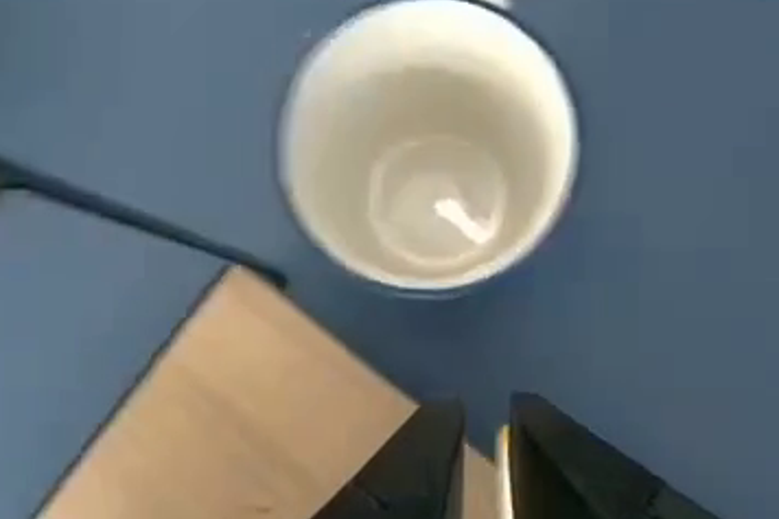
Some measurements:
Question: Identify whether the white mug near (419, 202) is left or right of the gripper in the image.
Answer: left

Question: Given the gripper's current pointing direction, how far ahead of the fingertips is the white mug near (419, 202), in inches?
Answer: 7.5

